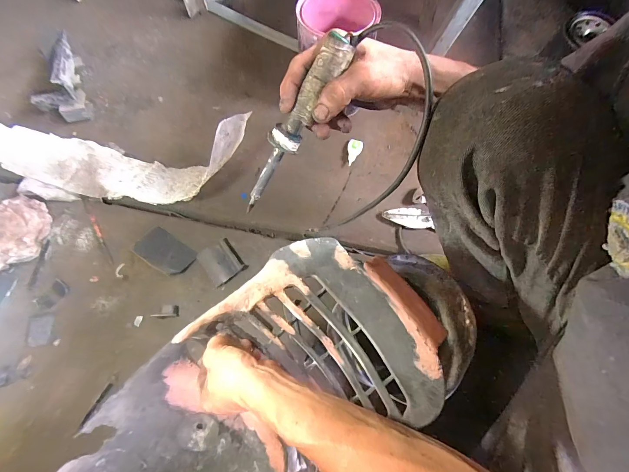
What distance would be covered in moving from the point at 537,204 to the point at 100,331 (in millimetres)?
677

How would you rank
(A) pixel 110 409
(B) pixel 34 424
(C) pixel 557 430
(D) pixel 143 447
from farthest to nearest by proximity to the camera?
(B) pixel 34 424 → (D) pixel 143 447 → (A) pixel 110 409 → (C) pixel 557 430

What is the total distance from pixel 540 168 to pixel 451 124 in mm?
68

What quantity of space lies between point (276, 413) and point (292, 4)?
1.192m

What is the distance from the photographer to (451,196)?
25.9cm

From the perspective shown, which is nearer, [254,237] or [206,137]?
[254,237]

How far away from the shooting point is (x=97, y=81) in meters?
0.807

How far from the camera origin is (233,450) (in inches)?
17.42

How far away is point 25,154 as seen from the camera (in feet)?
2.161

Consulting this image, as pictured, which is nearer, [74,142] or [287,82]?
[287,82]

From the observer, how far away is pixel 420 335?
0.275 metres

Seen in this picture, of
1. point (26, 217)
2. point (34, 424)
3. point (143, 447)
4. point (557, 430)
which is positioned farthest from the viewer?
point (26, 217)

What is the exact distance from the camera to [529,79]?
199mm

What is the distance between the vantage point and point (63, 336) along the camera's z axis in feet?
1.785

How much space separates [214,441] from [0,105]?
904 mm

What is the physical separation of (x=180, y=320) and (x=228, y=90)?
558 mm

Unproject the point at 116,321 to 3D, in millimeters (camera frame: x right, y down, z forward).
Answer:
(-367, 159, 559)

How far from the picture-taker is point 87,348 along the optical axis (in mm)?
540

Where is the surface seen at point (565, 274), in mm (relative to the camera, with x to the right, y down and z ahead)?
(232, 36, 278)

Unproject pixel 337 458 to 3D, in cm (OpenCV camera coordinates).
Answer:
(1.8, 16.9, 22.9)

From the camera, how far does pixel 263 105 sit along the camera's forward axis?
2.373ft

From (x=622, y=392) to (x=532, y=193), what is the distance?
0.515ft
